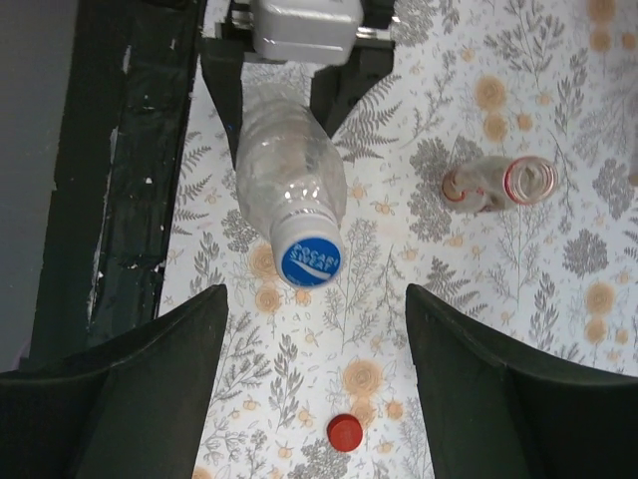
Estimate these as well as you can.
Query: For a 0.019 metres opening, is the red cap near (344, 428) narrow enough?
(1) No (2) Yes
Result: 1
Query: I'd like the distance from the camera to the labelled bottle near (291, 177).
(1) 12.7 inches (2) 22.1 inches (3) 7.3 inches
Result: 3
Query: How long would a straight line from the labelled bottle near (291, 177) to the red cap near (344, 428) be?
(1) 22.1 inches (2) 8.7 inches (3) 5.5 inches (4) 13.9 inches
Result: 4
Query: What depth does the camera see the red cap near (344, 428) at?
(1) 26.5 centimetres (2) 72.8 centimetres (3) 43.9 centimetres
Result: 3
